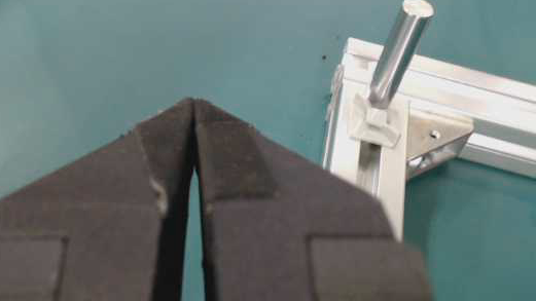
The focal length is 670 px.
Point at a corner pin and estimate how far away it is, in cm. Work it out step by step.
Pixel: (401, 51)
Edge pixels: (384, 46), (411, 59)
Size in pixels = √((411 − 384)² + (59 − 46)²) = 30 px
Real size ≈ 1.1 cm
Distance from the camera = focal length × real size / size in pixels = 670 × 1.1 / 30 = 24.6 cm
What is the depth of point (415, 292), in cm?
7.2
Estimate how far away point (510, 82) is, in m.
0.304
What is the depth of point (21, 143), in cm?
27.9
